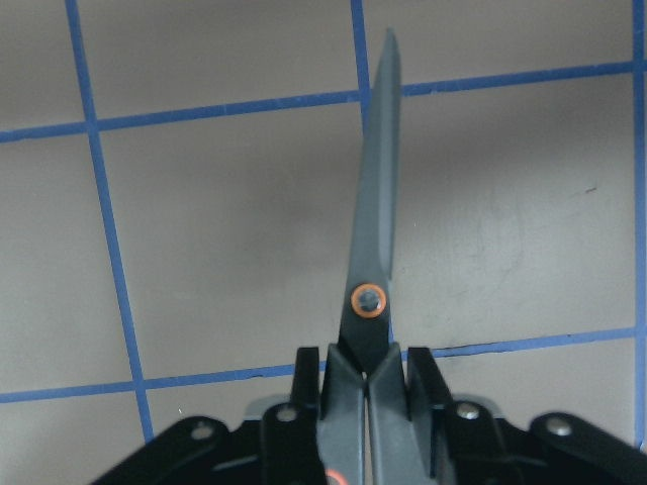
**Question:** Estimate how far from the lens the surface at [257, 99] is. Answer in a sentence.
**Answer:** The distance from the camera to the surface at [257, 99] is 409 millimetres.

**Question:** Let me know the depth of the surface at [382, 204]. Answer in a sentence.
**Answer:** The range from the camera to the surface at [382, 204] is 154 millimetres.

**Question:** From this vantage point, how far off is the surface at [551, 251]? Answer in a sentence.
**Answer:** The depth of the surface at [551, 251] is 427 millimetres.

